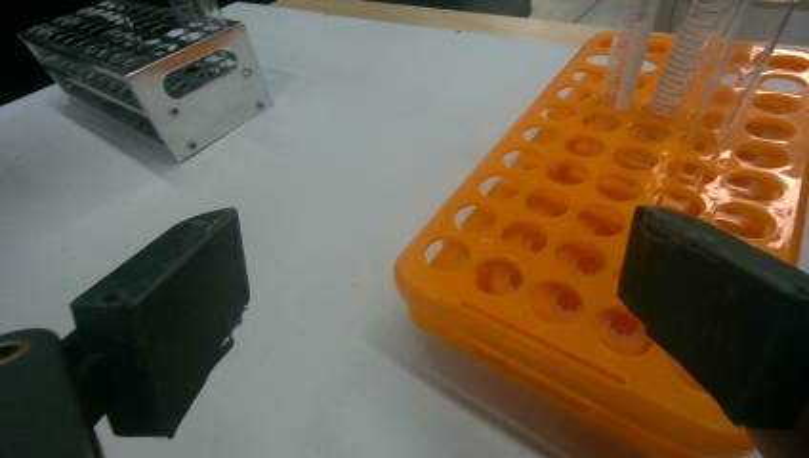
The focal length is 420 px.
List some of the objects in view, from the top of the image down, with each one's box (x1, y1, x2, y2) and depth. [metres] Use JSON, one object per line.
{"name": "metal test tube rack", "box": [19, 0, 273, 162], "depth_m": 0.312}
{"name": "clear test tube", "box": [601, 0, 660, 109], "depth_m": 0.191}
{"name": "clear test tube", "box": [647, 0, 750, 118], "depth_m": 0.173}
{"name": "orange test tube rack", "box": [395, 32, 809, 456], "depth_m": 0.156}

